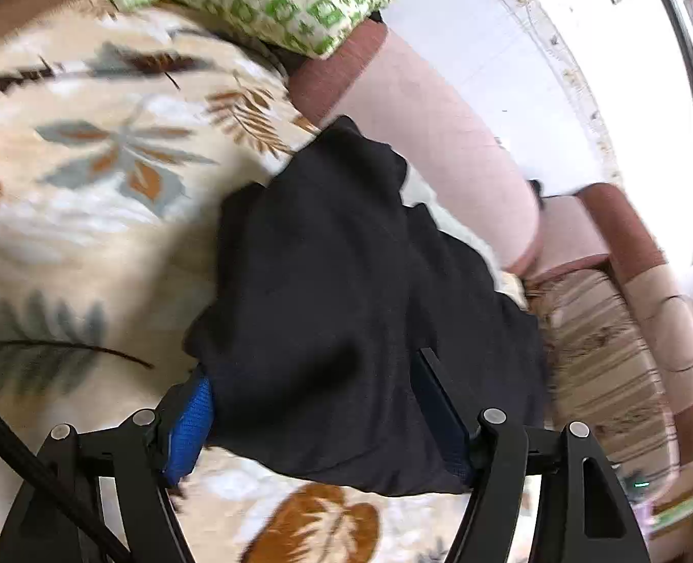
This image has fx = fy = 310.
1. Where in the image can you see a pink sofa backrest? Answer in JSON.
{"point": [430, 133]}
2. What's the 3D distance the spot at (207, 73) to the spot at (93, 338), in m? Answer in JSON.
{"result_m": 0.350}
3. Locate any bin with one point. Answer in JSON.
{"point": null}
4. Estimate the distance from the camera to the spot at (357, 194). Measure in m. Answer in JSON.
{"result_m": 0.208}
